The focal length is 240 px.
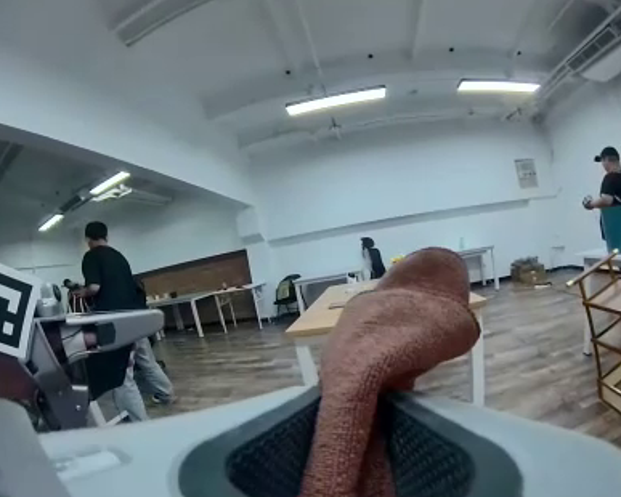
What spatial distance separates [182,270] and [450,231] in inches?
204.41

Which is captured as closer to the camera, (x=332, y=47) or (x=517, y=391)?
(x=517, y=391)

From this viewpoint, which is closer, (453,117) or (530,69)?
(530,69)

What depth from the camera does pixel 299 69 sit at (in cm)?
274.9

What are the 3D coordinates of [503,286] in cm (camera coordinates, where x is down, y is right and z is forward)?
(58.6, 312.6, 314.8)

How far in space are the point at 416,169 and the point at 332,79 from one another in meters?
1.966

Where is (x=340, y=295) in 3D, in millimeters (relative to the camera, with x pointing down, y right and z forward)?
(308, 194, 1538)

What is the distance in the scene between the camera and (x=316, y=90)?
2.856m

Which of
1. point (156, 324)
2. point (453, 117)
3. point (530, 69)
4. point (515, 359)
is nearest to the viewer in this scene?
point (156, 324)

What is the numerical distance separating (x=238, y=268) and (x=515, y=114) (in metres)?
5.849

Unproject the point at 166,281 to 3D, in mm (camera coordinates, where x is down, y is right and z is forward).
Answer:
(654, -3110, 4917)

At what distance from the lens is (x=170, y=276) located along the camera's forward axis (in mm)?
4884

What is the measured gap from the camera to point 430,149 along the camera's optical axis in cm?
365.3

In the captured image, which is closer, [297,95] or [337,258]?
[297,95]

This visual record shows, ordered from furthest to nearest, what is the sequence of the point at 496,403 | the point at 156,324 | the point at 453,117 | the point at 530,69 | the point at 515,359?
the point at 453,117, the point at 530,69, the point at 515,359, the point at 496,403, the point at 156,324

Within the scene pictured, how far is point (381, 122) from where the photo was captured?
361.0 cm

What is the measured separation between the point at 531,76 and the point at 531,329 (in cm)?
348.3

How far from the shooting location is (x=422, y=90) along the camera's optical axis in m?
3.065

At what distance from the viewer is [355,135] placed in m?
3.925

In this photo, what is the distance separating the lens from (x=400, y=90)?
3078 millimetres

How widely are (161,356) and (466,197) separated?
5.462 meters

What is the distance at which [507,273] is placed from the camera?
3417 mm

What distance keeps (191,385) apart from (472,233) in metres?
4.555
